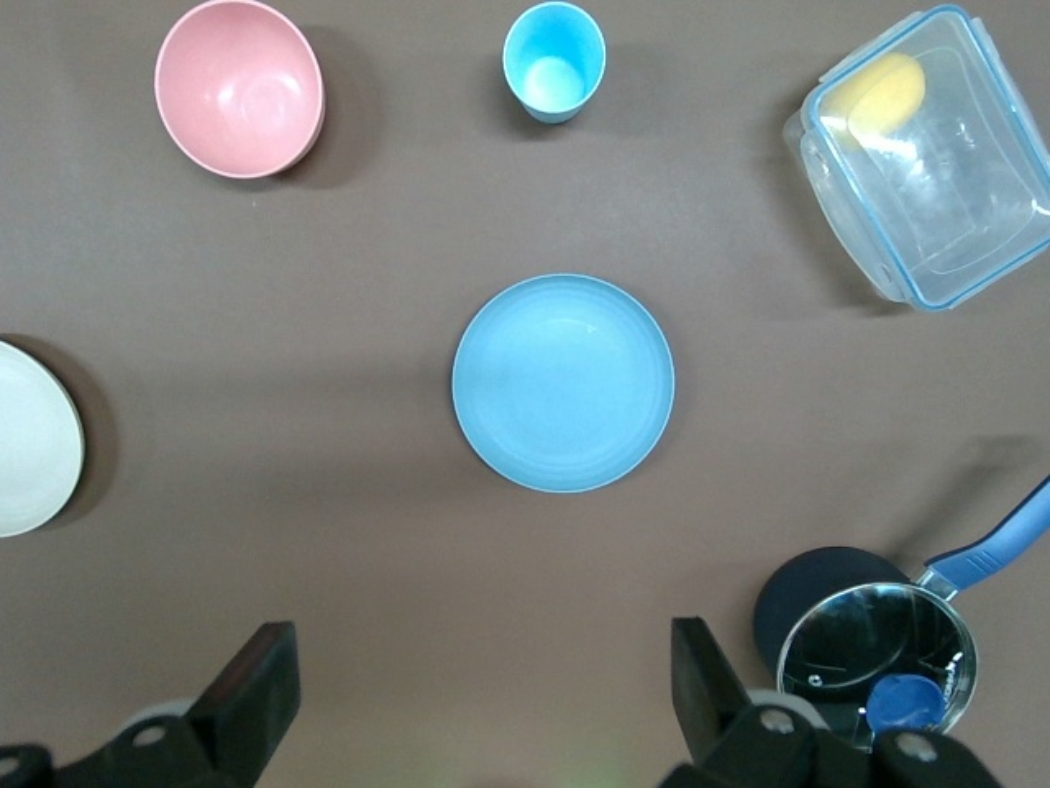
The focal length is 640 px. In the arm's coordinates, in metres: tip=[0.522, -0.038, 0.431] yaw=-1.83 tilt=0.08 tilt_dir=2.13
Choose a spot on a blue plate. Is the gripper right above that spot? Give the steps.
Blue plate: pixel (563, 373)
Going straight down, the gripper lands at: (537, 381)
Error right in the image ≈ 0.023 m
Error up in the image ≈ 0.006 m
Image right, in the arm's axes = (cos(yaw), sin(yaw)) = (cos(-1.83), sin(-1.83)) = (-0.256, -0.967)
Image up, in the arm's axes = (-sin(yaw), cos(yaw)) = (0.967, -0.256)
Move = error right * image right + error up * image up = 0.023 * (-0.256, -0.967) + 0.006 * (0.967, -0.256) = (0.000, -0.024) m
Goal = tip + move = (0.522, -0.038) + (0.000, -0.024) = (0.522, -0.062) m
Length of the move = sqrt(0.000^2 + (-0.024)^2) = 0.024 m
Lined up (within 0.02 m)? 0.024 >= 0.02, so no
